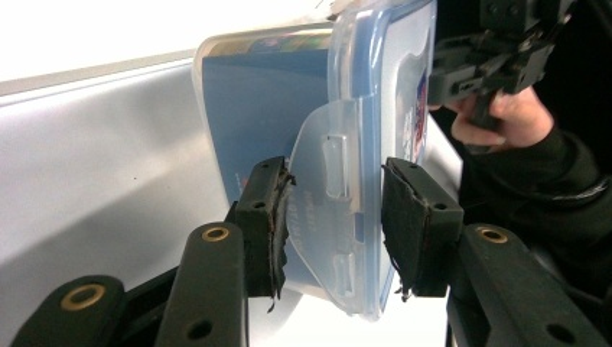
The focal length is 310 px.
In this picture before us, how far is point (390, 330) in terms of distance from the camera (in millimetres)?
211

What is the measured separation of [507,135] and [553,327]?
307mm

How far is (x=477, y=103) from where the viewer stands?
288 millimetres

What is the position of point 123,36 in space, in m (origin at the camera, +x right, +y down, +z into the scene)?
(-0.092, -0.069, 0.157)

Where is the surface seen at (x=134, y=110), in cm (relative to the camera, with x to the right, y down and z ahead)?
(-8.7, -3.2, 15.8)

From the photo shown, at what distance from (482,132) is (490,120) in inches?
0.58

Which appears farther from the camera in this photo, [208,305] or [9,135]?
[9,135]

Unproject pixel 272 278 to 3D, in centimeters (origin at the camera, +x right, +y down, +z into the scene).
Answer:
(-0.9, 2.7, 8.2)

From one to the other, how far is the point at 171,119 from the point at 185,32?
0.06 m

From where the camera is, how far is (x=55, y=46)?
0.13 metres

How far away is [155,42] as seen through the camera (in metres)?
0.17

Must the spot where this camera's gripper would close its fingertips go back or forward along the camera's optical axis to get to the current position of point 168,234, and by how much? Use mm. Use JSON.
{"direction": "forward", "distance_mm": 27}

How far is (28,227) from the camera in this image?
10.8 cm

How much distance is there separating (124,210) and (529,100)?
319 mm

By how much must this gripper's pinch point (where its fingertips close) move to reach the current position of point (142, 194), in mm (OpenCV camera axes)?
(-84, 2, 28)

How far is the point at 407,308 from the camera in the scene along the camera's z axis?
234 millimetres

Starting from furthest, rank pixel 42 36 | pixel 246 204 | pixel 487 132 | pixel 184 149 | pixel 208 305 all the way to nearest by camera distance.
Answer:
1. pixel 487 132
2. pixel 184 149
3. pixel 42 36
4. pixel 246 204
5. pixel 208 305

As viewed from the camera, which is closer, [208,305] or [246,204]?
[208,305]

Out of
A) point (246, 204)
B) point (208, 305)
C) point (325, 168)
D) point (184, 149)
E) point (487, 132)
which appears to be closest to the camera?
point (208, 305)

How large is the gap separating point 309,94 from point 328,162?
0.02 metres

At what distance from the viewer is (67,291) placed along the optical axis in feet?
0.18

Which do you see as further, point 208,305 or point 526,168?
point 526,168

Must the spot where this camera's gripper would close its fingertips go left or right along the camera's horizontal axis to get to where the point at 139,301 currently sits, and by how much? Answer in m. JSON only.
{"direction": "left", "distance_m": 0.043}

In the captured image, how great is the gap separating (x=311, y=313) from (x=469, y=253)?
0.417 ft

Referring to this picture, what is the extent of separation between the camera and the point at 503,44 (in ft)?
0.85

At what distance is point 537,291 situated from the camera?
52mm

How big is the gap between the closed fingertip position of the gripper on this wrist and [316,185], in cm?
1.0
